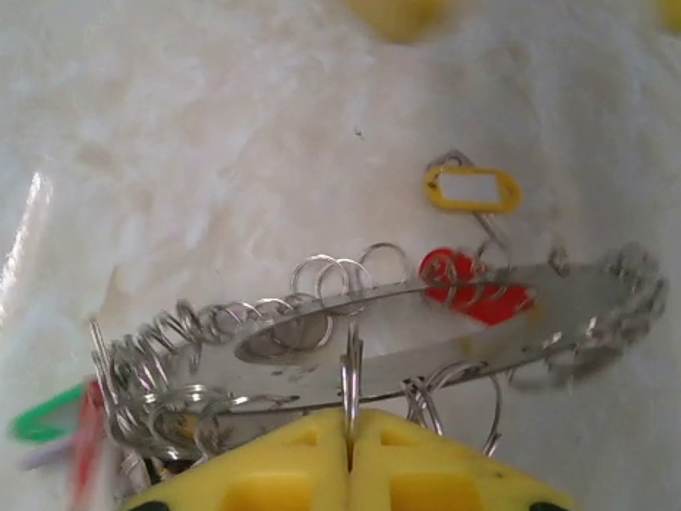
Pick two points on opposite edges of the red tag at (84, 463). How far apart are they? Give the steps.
Physical size ≈ 4.1 cm
Edges: (79, 509), (96, 380)
Apparent size = √((96 − 79)² + (509 − 380)²) = 130 px
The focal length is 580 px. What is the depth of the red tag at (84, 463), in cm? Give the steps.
Depth = focal length × physical size / apparent size = 580 × 4.1 / 130 = 18.3 cm
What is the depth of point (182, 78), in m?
0.261
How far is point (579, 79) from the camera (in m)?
0.317
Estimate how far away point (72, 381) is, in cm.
20.1
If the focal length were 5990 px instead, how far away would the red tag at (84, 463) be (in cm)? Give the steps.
Depth = focal length × physical size / apparent size = 5990 × 4.1 / 130 = 188.9 cm
